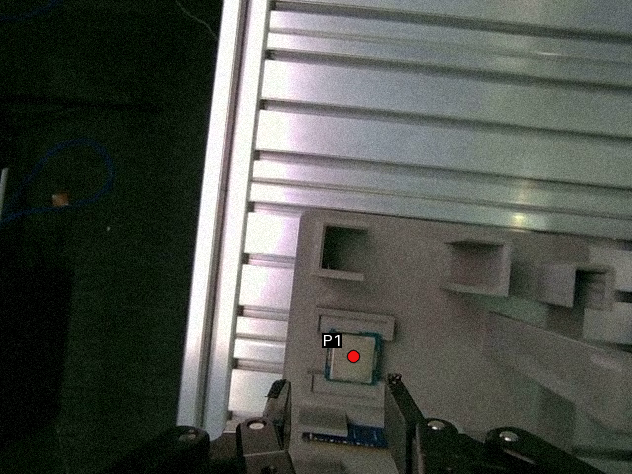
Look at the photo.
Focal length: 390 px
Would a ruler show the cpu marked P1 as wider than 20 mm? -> yep
